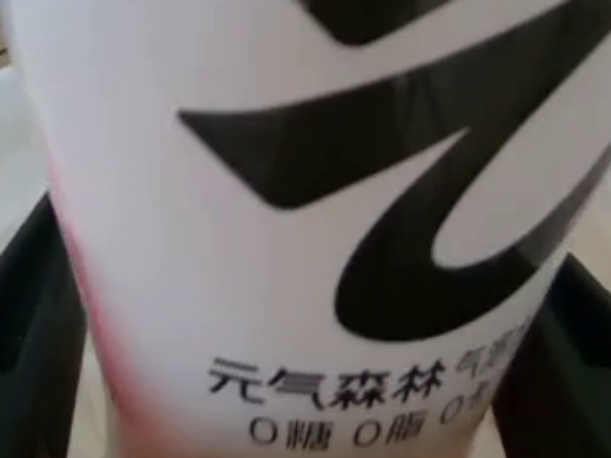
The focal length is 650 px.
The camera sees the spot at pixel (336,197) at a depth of 2 in.
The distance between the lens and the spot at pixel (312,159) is 2 in.
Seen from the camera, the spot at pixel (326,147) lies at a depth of 2 in.
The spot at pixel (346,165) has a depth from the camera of 2 in.
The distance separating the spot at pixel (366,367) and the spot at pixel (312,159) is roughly 1 in.
